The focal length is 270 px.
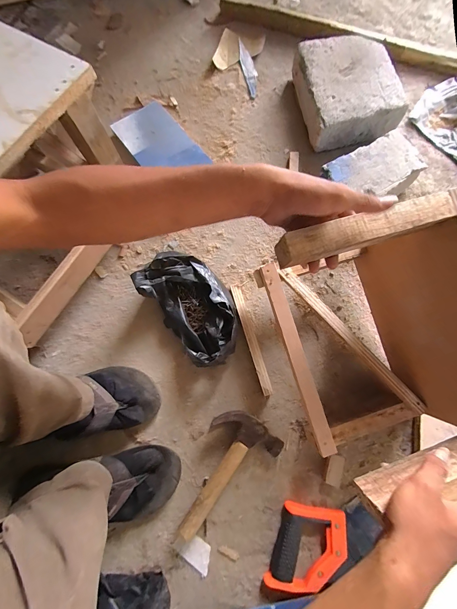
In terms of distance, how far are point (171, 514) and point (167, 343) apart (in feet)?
0.98

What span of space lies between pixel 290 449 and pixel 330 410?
103mm

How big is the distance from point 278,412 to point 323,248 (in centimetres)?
34.1

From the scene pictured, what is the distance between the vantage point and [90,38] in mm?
728

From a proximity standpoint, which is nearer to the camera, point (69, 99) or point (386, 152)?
point (69, 99)

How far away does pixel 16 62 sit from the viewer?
0.36 m

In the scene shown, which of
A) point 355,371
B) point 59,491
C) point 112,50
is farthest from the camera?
point 112,50

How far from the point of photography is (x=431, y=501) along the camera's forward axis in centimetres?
25.2

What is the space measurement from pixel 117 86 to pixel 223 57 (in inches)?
11.15

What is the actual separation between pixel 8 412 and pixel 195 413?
0.30 m

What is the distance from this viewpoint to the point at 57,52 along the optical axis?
0.36 metres

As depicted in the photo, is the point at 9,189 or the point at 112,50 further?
the point at 112,50

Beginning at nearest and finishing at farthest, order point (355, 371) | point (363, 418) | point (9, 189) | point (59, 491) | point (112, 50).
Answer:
1. point (9, 189)
2. point (59, 491)
3. point (363, 418)
4. point (355, 371)
5. point (112, 50)

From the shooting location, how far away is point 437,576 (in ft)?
0.74

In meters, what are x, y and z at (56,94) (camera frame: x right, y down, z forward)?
(-0.220, -0.270, 0.344)

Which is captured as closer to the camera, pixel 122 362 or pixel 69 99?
pixel 69 99

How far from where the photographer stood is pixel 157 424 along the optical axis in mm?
503

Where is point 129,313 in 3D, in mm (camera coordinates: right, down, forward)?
(-203, 18, 552)

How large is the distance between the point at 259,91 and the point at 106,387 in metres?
0.78

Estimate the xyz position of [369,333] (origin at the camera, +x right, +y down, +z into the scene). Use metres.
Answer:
(0.283, 0.059, 0.538)

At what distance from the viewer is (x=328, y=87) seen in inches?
23.14

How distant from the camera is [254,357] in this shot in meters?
0.51

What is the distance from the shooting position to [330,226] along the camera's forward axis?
0.978ft
